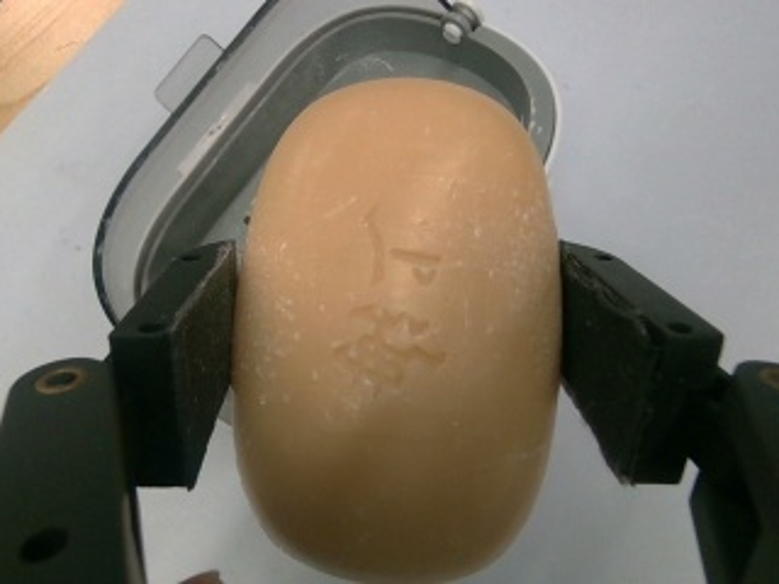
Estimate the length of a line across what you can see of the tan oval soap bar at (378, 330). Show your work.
Real size ≈ 5.7 cm
Edge pixels: (237, 330), (558, 330)
Apparent size = 558 - 237 = 321 px
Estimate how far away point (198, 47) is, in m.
0.195
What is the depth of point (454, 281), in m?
0.084
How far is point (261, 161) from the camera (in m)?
0.161
